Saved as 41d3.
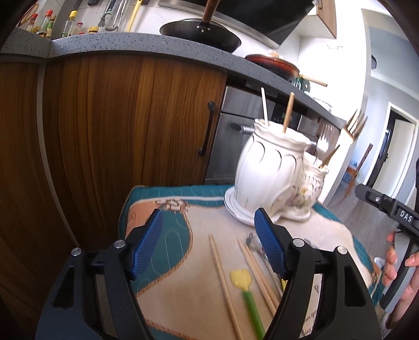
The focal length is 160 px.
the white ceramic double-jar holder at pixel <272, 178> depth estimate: 18.6 cm.
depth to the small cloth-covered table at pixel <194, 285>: 13.9 cm.
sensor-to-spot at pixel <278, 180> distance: 18.5 cm.
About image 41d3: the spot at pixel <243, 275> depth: 16.0 cm.
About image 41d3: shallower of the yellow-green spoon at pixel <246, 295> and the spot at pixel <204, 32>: The yellow-green spoon at pixel <246, 295>.
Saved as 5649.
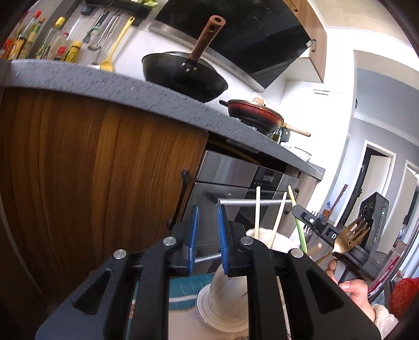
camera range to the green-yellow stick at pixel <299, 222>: 21.6 cm.
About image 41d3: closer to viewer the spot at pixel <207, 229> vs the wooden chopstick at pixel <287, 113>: The wooden chopstick at pixel <287, 113>.
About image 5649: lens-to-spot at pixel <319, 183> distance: 97.0 cm.
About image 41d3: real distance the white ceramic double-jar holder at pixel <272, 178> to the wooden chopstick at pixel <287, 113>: 8.0 cm.
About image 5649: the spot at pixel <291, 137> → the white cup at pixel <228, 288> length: 131.3 cm.
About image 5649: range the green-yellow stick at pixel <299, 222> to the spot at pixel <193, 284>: 20.3 cm.
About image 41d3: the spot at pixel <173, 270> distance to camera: 15.0 cm.
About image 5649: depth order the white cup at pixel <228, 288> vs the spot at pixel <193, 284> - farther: The spot at pixel <193, 284>.
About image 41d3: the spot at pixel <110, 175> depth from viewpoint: 36.5 cm.
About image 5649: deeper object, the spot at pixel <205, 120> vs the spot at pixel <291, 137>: The spot at pixel <291, 137>.
